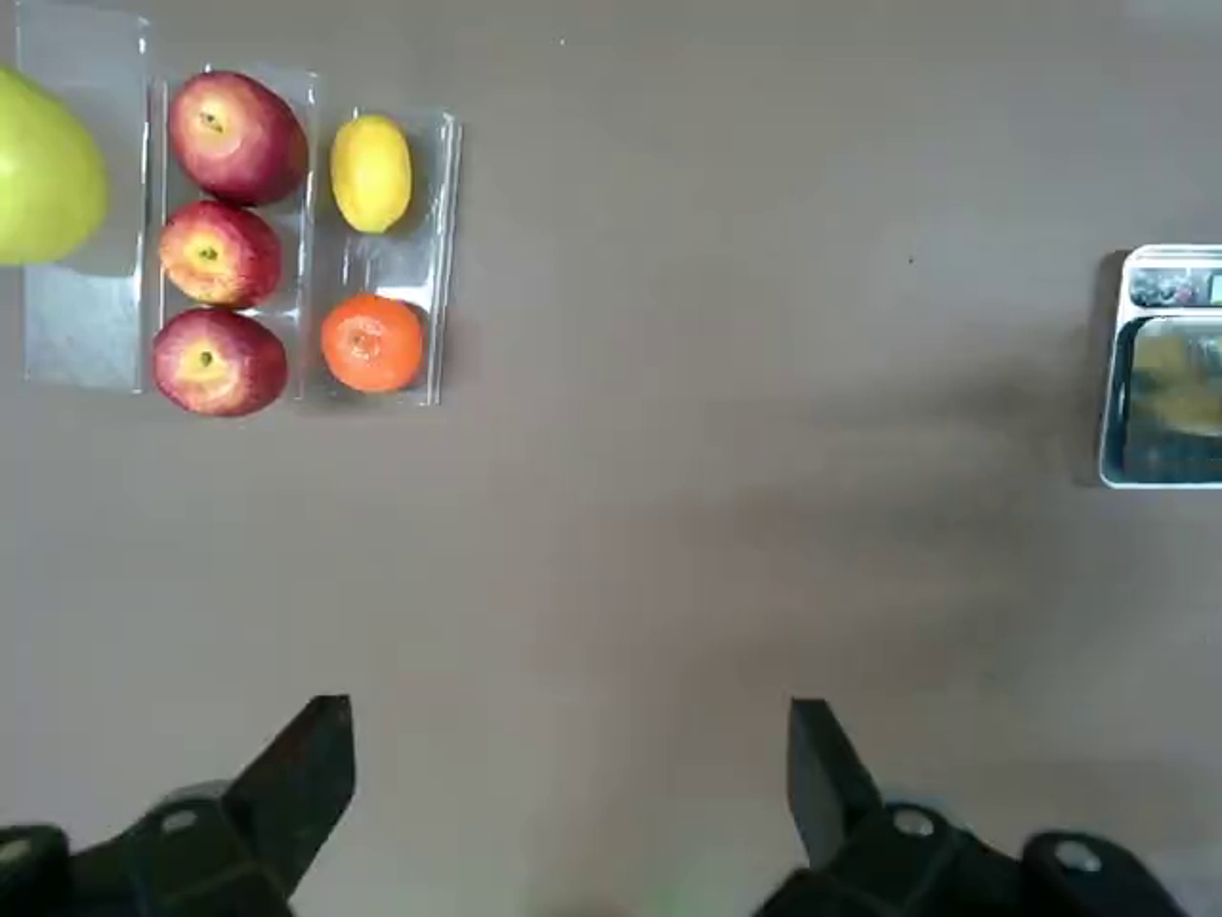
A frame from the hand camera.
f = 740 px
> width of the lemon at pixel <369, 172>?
It's about 5.9 centimetres across.
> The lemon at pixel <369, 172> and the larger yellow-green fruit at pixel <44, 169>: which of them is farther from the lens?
The lemon is further.
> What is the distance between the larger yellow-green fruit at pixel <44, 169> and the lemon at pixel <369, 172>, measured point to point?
Roughly 19.2 centimetres in a straight line.
